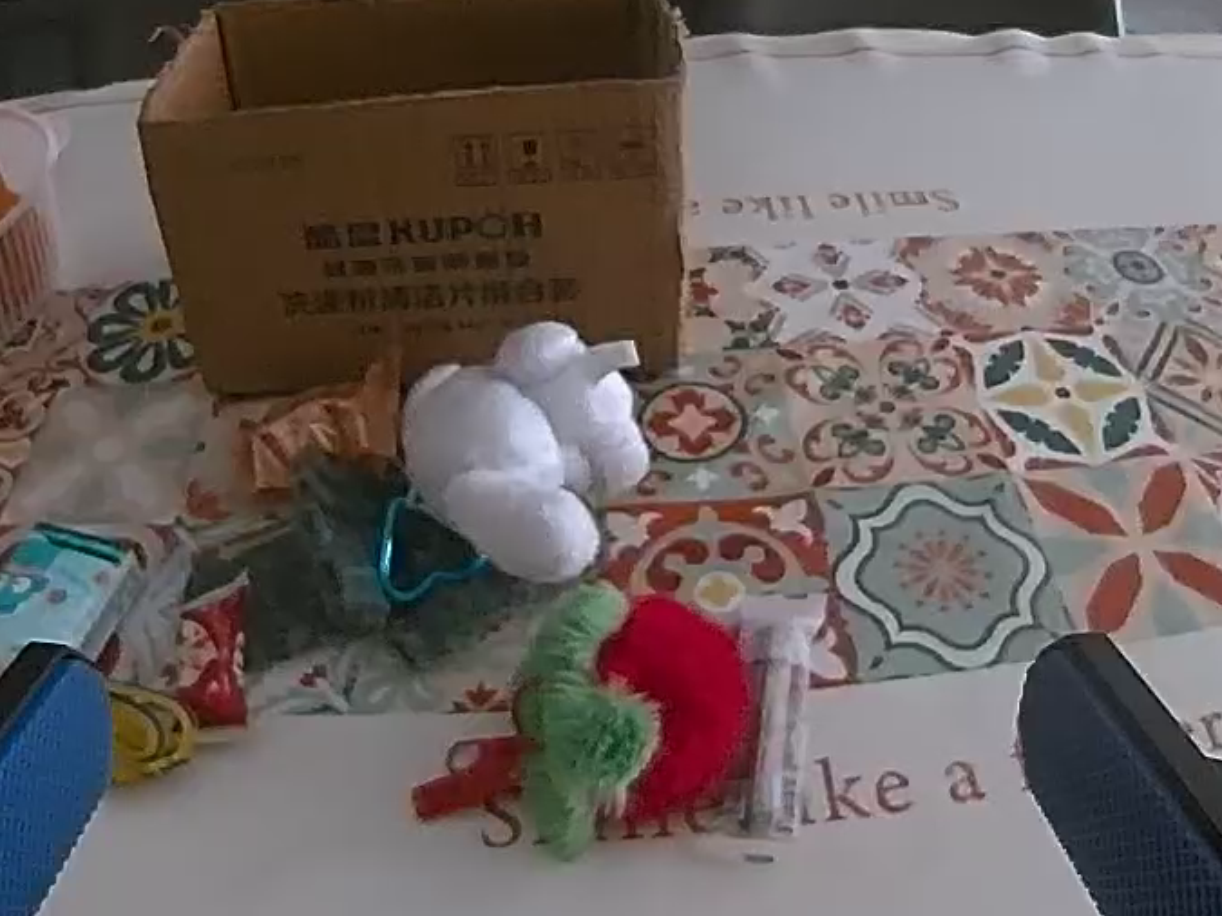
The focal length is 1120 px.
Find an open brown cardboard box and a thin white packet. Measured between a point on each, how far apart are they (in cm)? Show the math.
Open brown cardboard box: pixel (424, 185), depth ≈ 45.9 cm
Thin white packet: pixel (770, 717), depth ≈ 35.9 cm
Gap in the image plane ≈ 23.0 cm
Depth gap = 45.9 - 35.9 = 10.0 cm
Straight-line distance = √(gap in the image plane² + depth gap²) = √(23.0² + 10.0²) = 25.1 cm
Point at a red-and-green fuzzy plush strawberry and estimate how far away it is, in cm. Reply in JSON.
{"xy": [636, 710], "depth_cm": 31.6}
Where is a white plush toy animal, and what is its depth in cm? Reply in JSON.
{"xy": [525, 438], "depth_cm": 40.3}
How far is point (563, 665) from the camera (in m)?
0.332
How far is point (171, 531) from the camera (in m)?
0.465
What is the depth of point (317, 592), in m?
0.417
